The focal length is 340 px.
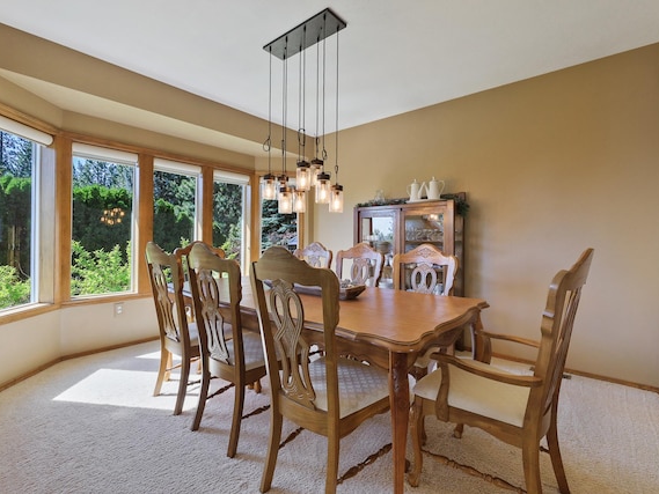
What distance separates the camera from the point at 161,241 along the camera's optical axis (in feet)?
12.7

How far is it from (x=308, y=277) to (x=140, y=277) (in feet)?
10.1

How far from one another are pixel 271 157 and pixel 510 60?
9.78 ft

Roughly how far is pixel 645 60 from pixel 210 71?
11.6 feet

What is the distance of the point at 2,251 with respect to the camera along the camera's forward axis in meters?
2.71

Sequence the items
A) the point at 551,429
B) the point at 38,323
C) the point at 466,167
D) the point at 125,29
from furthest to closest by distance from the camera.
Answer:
1. the point at 466,167
2. the point at 38,323
3. the point at 125,29
4. the point at 551,429

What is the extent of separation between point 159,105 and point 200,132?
558 millimetres

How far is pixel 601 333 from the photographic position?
2792mm

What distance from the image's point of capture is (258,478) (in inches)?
64.6

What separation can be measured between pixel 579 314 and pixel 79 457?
3635mm

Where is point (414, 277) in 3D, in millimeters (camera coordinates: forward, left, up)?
(2740, -684, -243)

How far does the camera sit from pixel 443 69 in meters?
2.99

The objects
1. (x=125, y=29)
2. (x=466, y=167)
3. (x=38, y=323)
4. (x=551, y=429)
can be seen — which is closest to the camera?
(x=551, y=429)

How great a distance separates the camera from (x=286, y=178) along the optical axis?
2.53 m

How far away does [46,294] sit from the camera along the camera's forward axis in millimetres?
3100

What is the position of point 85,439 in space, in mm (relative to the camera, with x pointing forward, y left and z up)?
(1941, 1384, -1090)

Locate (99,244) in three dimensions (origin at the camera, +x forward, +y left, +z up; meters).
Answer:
(3.45, 2.32, 0.02)

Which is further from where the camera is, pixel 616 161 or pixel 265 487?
pixel 616 161

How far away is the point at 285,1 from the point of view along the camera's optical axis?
217 centimetres

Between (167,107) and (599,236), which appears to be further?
(167,107)

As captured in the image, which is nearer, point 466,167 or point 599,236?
point 599,236

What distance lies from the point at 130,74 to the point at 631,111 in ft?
13.8

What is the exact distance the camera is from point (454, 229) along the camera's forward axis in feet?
10.7
